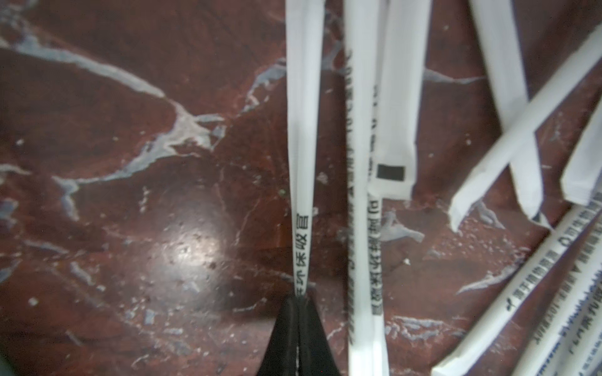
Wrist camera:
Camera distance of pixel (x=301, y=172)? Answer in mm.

83 millimeters

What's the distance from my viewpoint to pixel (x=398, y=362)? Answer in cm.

11.4 centimeters

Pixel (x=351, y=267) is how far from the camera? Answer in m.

0.092 meters

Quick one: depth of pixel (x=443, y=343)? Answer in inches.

4.5 inches

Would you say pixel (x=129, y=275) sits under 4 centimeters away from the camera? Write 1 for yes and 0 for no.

0

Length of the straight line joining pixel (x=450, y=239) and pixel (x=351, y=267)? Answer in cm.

5.0 centimeters

